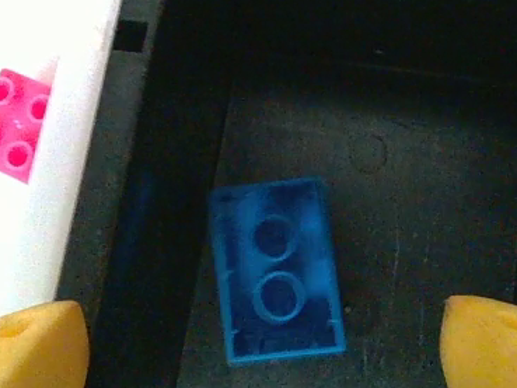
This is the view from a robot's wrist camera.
### Which object is more distant from the gripper's fingertips, the pink brick at 9,122 or the black tray at 142,63? Answer in JSON.
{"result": "pink brick"}

### Imagine someone sliding the sorted blue brick at 275,266 over to the black tray at 142,63. Right or left, in the image? Answer in JSON.
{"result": "left"}

### I need the image direction: is the sorted blue brick at 275,266 up or down from the black tray at 142,63 in this shot? Answer in JSON.
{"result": "down"}

### Hey, if I nudge the gripper 7.9cm forward, are the fingertips going to end up short of the sorted blue brick at 275,266? Answer in JSON.
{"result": false}

